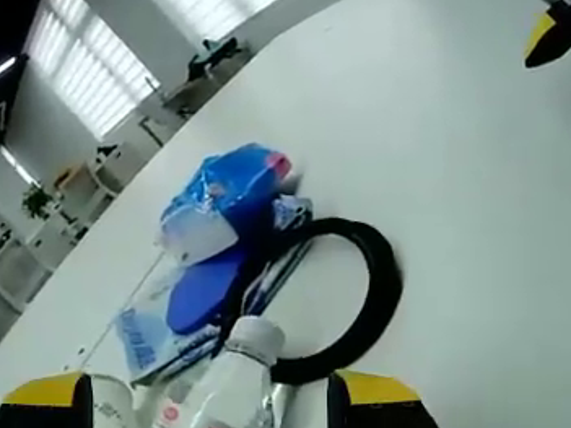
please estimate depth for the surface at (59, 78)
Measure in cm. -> approximately 358.8cm
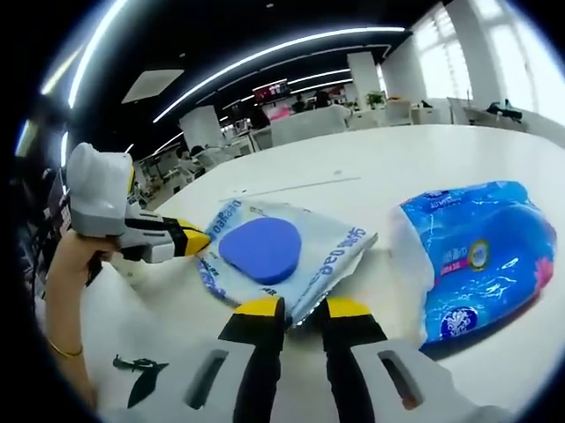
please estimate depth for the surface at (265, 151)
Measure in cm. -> approximately 91.3cm
